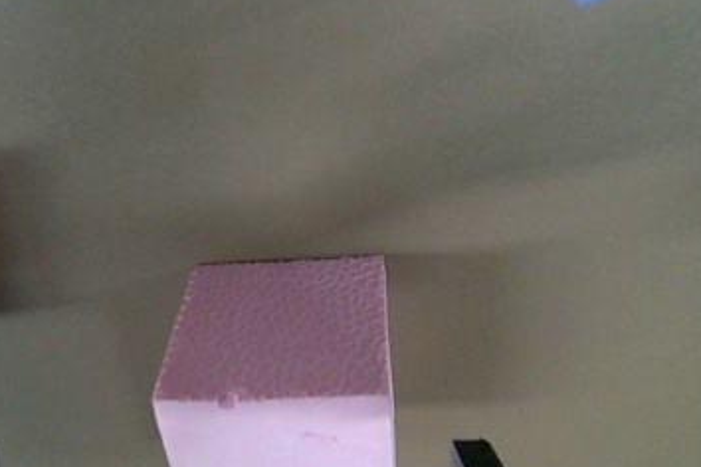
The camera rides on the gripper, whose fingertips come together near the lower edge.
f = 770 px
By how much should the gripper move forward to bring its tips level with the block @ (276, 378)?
Roughly 2.4 cm.

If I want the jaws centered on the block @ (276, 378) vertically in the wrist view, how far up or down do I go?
Estimate: 0.7 cm up.

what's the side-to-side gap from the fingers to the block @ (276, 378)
Approximately 1.1 cm to the right.

